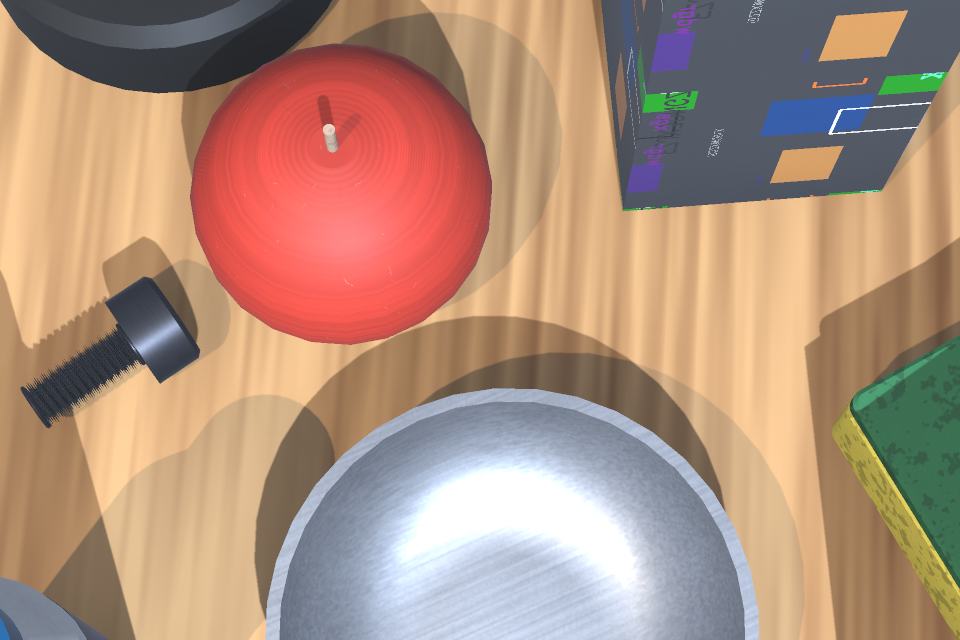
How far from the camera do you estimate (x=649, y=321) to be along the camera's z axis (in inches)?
19.29

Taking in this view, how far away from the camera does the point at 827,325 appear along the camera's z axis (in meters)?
0.490

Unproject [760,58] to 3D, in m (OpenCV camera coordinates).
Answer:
(0.056, -0.052, 0.411)

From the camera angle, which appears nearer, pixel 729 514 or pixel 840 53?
pixel 840 53

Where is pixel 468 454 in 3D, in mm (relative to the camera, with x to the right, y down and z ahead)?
(-3, 31, 468)

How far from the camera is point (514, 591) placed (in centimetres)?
46.9

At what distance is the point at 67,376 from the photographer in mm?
470

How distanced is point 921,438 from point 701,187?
0.262ft

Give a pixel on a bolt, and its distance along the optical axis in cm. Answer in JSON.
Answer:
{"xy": [134, 339], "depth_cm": 46.6}

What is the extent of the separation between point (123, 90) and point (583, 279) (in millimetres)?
122

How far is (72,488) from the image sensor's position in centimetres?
47.9

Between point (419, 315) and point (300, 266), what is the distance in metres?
0.033

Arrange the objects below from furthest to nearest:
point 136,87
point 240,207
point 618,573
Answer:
point 136,87
point 618,573
point 240,207

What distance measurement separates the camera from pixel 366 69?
1.464 feet

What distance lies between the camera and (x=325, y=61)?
1.469 feet

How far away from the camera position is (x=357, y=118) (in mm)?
438

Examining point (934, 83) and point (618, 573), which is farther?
point (618, 573)

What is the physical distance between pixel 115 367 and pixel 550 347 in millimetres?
102
